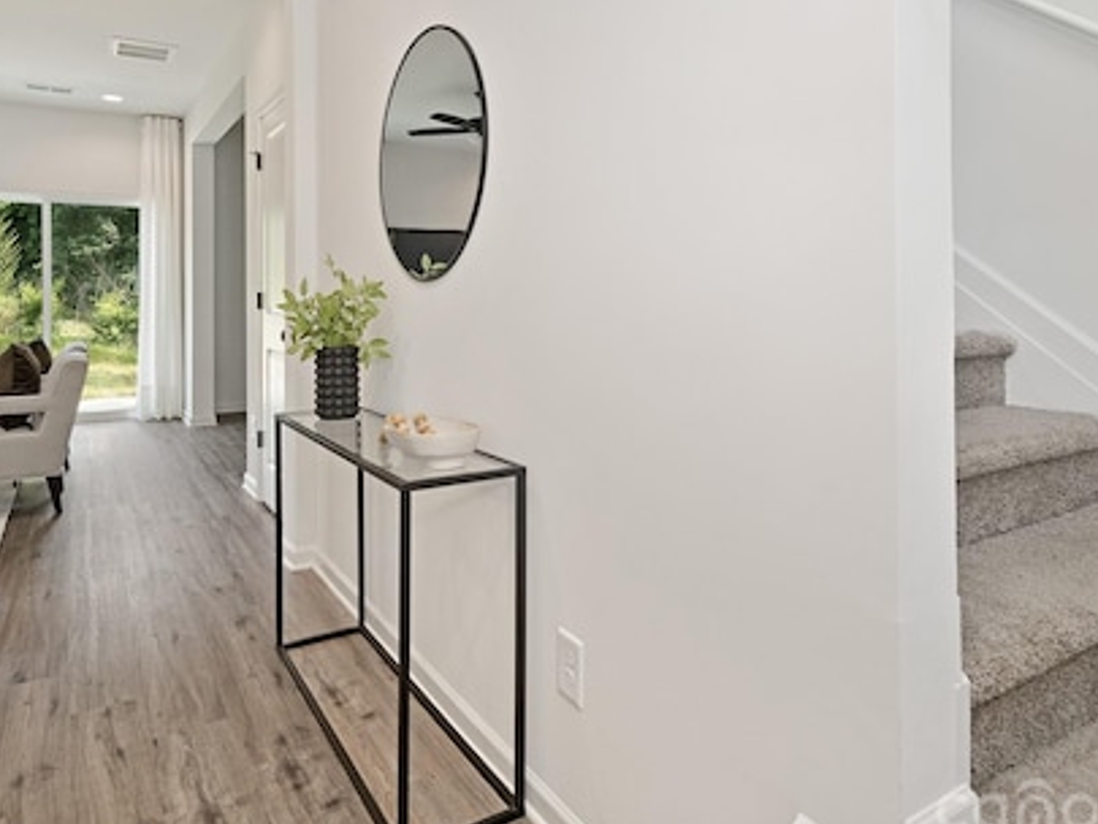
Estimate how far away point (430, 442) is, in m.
1.782
